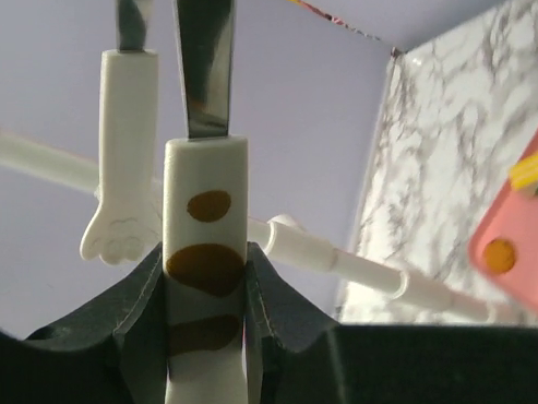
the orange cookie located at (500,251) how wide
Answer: 39 millimetres
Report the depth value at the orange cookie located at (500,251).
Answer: 516 millimetres
